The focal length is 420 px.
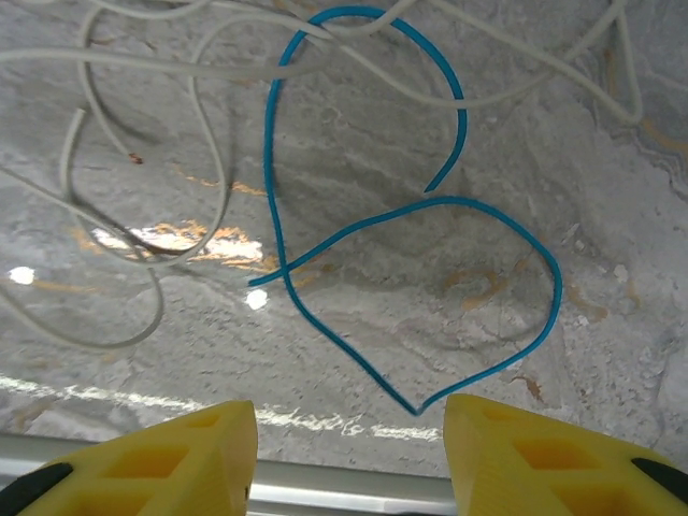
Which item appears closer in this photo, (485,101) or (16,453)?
(485,101)

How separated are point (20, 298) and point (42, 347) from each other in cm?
1.9

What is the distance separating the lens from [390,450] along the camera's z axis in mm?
149

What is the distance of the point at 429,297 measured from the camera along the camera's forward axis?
0.125 metres

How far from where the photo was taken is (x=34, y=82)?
10.7cm

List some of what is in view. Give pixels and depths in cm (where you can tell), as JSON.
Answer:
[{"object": "pale cable", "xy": [161, 61]}, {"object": "blue cable", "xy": [559, 285]}, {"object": "tabletop", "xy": [430, 301], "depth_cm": 12.5}]

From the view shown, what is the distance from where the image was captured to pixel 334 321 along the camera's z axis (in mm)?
130

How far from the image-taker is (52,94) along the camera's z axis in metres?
0.108

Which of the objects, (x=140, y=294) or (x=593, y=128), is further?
(x=140, y=294)

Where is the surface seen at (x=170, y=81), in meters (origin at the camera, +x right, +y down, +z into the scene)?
(-0.044, -0.045, 0.105)

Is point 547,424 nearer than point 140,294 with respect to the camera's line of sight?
Yes

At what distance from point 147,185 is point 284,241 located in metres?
0.041

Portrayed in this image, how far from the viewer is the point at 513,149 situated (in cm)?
10.8

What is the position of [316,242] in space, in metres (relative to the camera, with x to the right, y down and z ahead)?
(-0.008, -0.005, 0.120)

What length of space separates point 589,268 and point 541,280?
1.4 cm

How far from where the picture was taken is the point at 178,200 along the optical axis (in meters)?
0.117

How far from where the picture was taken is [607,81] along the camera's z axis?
100 mm

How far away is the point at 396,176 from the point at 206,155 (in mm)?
51
